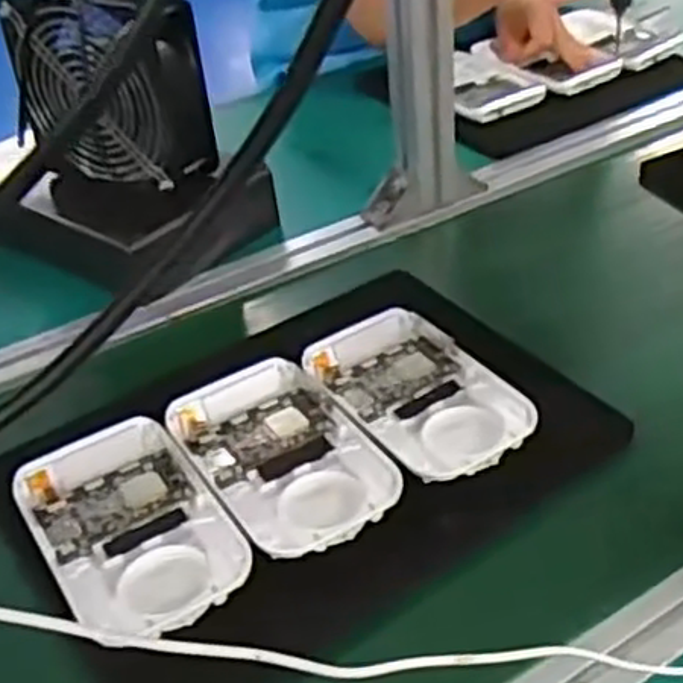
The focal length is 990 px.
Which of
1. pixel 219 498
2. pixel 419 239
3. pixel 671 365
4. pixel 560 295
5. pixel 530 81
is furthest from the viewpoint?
pixel 530 81

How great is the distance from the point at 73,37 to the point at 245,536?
426 millimetres

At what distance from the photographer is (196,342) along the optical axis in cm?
88.7

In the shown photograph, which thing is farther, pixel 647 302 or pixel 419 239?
pixel 419 239

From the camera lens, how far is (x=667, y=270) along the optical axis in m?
0.76

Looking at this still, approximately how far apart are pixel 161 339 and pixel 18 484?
282mm

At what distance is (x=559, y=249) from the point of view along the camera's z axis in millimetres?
802

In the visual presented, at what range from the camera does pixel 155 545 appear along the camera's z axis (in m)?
0.57

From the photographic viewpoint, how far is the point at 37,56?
784mm

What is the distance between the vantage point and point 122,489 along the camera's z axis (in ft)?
1.99

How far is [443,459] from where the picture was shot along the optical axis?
600 mm

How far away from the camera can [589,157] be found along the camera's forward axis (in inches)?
36.73

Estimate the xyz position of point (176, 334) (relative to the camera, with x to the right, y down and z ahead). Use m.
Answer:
(-0.143, -0.005, 0.881)

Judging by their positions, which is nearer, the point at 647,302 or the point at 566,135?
the point at 647,302

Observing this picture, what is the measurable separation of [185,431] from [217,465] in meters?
0.04

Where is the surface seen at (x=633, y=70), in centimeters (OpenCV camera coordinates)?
(30.9, -28.6, 103.4)

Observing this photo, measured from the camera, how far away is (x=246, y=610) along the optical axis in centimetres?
52.4

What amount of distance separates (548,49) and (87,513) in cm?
72.0

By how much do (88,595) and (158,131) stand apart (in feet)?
1.25

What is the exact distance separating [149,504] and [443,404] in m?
0.20

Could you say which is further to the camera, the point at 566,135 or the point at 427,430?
the point at 566,135

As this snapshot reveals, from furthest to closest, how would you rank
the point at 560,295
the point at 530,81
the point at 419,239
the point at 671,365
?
the point at 530,81, the point at 419,239, the point at 560,295, the point at 671,365

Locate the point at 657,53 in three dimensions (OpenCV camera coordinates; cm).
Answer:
(33.5, -30.4, 103.5)
